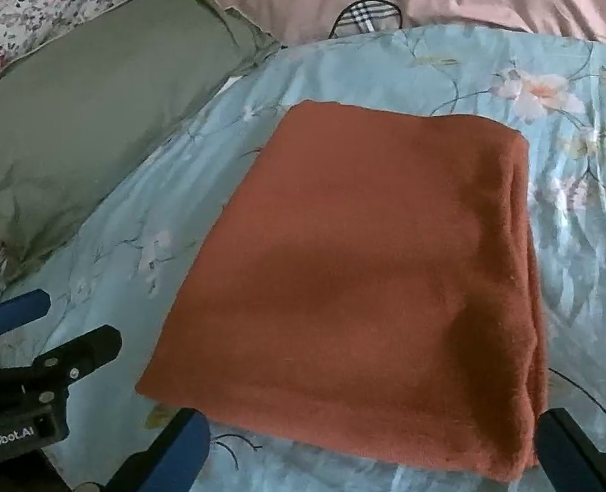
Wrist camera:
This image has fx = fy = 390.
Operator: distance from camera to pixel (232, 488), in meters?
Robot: About 0.188 m
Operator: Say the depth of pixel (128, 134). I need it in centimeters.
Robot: About 56.2 cm
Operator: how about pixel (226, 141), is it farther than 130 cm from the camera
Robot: No
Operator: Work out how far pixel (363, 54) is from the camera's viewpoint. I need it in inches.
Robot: About 21.0 in
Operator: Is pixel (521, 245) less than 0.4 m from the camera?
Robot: Yes
